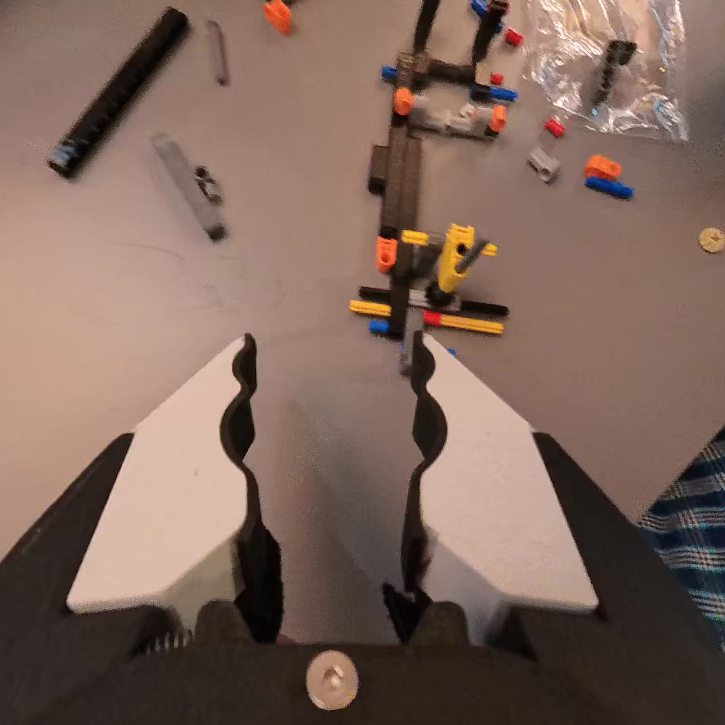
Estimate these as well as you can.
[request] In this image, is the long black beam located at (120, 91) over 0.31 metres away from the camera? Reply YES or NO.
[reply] NO.
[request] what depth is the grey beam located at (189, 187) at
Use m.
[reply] 0.19
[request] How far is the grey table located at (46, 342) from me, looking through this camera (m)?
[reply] 0.18
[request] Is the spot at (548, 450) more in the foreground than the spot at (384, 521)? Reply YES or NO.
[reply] YES.
